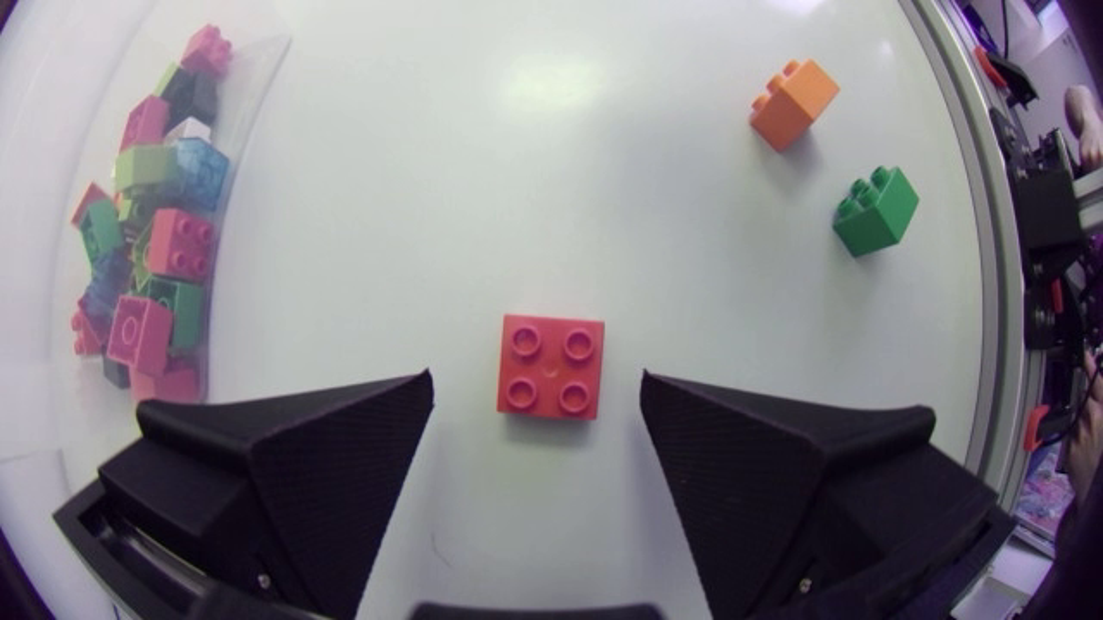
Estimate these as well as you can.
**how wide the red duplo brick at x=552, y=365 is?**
~0.031 m

